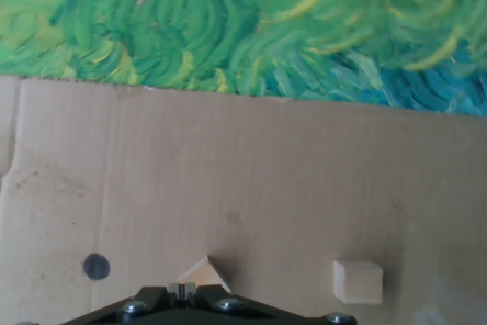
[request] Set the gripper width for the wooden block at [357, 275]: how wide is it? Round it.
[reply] 4 cm
